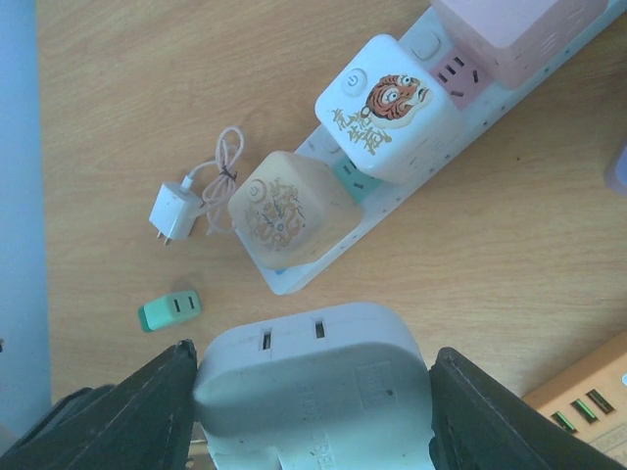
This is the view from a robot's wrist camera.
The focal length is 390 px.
Pixel (273,404) vs pixel (377,297): is the first one farther from the camera?
No.
Pixel (97,455) vs pixel (36,109): is the first one farther from the camera?
No.
Pixel (548,391) vs pixel (239,358): is the first one farther from the camera?
Yes.
Quick one: depth of pixel (401,48) (millimeters)? No need to be exact. Leave out the unit.
191
Give the 3D distance separating pixel (97,455) and pixel (401,48). Answer in millimeters. No need to be exact. Leave out the unit.
199
